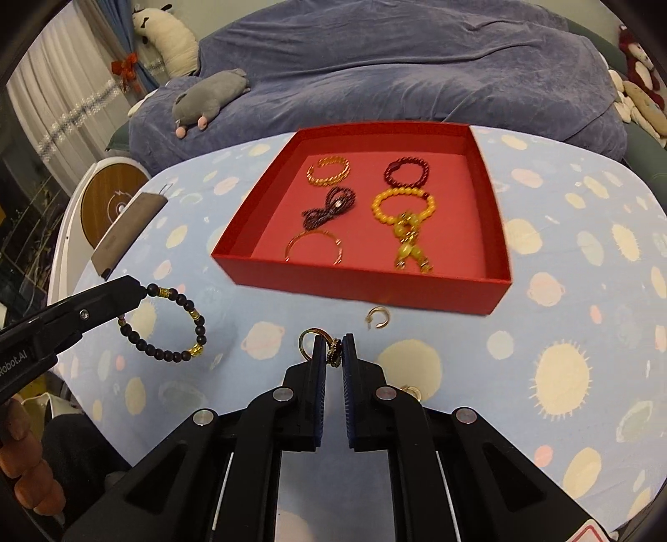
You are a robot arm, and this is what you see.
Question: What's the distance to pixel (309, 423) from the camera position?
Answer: Estimated at 71 mm.

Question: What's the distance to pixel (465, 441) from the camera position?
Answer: Estimated at 55 mm.

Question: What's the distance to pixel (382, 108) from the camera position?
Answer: Estimated at 689 mm.

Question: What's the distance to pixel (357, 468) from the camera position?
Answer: Estimated at 146 mm.

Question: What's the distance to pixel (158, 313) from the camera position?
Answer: Estimated at 267 mm.

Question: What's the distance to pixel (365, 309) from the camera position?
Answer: Estimated at 213 mm.

